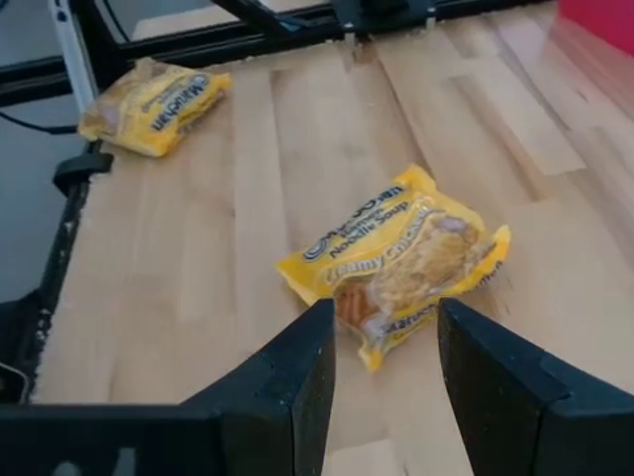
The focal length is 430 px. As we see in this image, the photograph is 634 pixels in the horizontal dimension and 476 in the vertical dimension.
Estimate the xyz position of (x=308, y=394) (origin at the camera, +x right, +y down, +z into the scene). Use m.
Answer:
(-0.001, 0.025, 0.069)

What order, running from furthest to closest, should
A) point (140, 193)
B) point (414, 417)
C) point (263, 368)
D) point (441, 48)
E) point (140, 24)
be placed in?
point (140, 24), point (441, 48), point (140, 193), point (414, 417), point (263, 368)

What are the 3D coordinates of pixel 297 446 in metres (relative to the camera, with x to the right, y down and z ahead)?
(-0.003, 0.030, 0.062)

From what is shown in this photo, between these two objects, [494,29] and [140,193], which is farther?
[494,29]

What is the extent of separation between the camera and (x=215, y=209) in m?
0.402

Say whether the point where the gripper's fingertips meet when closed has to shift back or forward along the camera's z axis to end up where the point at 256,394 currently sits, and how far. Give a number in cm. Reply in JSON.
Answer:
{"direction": "back", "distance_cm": 4.7}

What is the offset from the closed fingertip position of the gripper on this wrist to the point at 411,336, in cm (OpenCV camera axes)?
(4.7, 4.9, 18.4)

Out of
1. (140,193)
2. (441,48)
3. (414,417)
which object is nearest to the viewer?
(414,417)

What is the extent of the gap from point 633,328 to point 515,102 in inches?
10.35

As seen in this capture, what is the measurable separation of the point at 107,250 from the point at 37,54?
42.3 cm

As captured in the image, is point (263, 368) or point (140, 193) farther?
point (140, 193)

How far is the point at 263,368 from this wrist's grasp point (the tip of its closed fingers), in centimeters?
4.8

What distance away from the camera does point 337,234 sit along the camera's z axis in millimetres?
314

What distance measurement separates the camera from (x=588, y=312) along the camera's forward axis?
28.1cm

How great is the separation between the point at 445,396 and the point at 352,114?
0.311 metres

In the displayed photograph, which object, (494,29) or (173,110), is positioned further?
(494,29)

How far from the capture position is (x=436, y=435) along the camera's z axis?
250mm

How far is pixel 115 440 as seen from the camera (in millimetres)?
36

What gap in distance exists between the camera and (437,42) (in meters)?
0.529

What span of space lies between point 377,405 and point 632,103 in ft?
1.296

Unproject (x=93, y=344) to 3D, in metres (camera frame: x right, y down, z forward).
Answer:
(-0.167, 0.080, 0.332)

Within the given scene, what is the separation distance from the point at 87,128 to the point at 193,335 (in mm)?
289

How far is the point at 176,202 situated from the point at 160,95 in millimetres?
138

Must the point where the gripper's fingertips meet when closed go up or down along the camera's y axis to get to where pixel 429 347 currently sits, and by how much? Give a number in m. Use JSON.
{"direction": "down", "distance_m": 0.055}

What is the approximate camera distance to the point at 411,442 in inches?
9.87

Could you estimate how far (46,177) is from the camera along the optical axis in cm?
50.8

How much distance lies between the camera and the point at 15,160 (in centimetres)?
54.8
